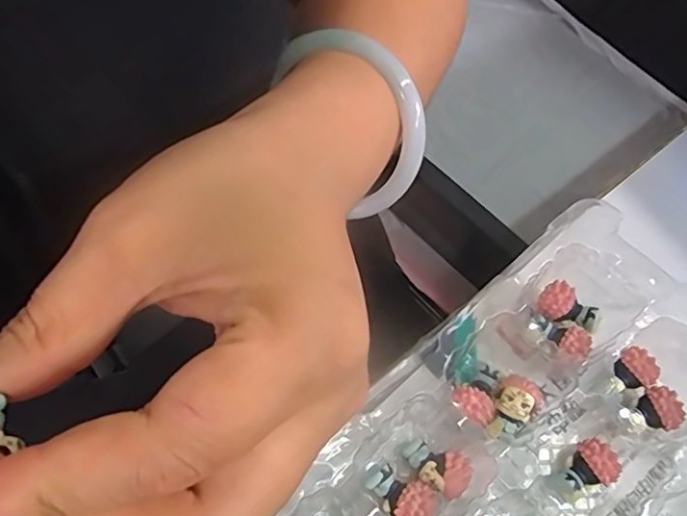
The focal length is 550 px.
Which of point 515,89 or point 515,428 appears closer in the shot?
point 515,428

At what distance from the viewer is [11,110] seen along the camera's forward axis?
0.473 feet

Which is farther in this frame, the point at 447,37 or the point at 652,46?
the point at 652,46

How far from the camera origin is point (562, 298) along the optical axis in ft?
0.829

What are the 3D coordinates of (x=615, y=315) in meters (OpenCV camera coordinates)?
(0.142, 0.030, 0.275)

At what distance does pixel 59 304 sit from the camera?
4.58 inches

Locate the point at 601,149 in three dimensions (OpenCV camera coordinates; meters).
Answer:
(0.311, -0.128, 0.655)

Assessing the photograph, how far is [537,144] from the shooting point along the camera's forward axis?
703mm

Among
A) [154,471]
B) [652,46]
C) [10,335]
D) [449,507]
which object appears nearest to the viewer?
[154,471]

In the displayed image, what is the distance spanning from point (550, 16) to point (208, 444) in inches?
32.25

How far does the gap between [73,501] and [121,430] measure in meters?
0.013

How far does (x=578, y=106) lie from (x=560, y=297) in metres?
0.515

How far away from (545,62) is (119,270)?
28.40 inches

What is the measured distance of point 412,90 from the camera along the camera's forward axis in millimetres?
200

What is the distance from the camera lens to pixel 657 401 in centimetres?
23.0

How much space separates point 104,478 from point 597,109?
2.340 ft

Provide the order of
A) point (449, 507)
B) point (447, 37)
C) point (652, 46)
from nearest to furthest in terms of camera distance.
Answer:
point (449, 507) < point (447, 37) < point (652, 46)

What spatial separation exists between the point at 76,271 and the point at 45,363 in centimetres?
1.9

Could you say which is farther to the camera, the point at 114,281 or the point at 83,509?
the point at 114,281

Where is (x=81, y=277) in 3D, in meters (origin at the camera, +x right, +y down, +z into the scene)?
(-0.053, 0.005, 0.118)

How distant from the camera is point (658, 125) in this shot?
700mm

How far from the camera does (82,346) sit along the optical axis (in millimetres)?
117

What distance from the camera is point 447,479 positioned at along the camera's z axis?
21.2 centimetres
